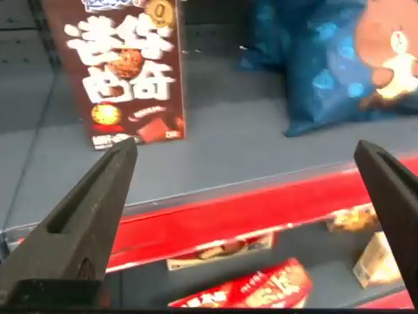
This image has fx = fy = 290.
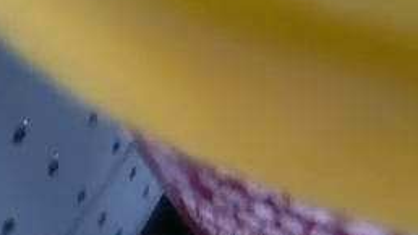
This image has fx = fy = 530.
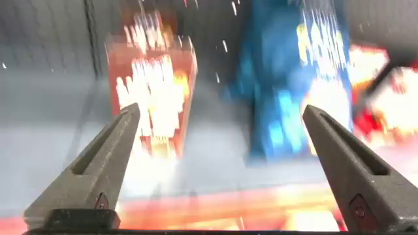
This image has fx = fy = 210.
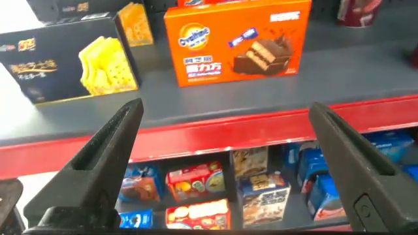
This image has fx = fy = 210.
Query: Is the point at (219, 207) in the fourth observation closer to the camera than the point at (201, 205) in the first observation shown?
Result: nope
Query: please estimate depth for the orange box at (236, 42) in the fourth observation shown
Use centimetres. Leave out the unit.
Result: 26.5
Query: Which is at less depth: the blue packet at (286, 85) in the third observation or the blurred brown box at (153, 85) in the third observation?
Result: blurred brown box
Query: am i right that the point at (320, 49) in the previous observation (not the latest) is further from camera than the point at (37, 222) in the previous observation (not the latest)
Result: yep
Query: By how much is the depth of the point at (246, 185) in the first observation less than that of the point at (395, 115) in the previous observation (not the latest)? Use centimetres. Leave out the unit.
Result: 15.6
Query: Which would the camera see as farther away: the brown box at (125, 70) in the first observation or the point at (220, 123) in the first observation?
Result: point at (220, 123) in the first observation
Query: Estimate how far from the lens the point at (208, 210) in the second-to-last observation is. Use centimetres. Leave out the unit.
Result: 25.4
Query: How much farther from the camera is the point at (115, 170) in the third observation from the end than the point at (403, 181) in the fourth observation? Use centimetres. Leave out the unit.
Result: 17.5
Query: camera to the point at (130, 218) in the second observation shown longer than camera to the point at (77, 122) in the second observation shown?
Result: yep
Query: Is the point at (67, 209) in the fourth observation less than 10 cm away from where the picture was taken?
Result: yep
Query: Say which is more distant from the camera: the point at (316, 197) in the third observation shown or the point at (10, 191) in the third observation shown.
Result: point at (316, 197) in the third observation shown
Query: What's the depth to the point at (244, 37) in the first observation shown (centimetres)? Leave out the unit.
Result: 42.7
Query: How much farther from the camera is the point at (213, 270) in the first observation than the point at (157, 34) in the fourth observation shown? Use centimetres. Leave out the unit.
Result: 12.1
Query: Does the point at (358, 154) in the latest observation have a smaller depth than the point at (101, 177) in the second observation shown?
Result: yep
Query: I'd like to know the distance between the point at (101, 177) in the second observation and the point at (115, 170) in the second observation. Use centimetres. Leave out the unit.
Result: 1.0
